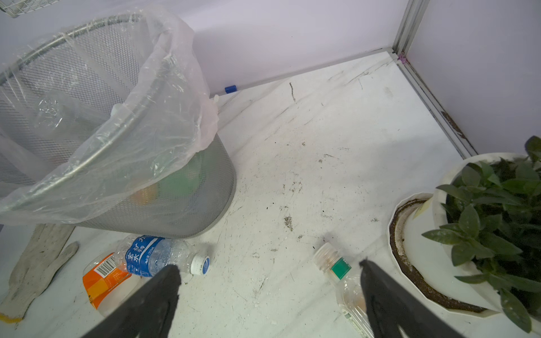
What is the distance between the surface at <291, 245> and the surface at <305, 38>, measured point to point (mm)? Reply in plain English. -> I'd say 483 mm.
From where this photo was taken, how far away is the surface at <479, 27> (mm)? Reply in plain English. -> It's roughly 352 mm from the lens.
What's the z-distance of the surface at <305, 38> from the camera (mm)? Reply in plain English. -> About 504 mm from the camera.
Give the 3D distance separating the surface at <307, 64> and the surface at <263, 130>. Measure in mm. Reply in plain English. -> I get 251 mm.
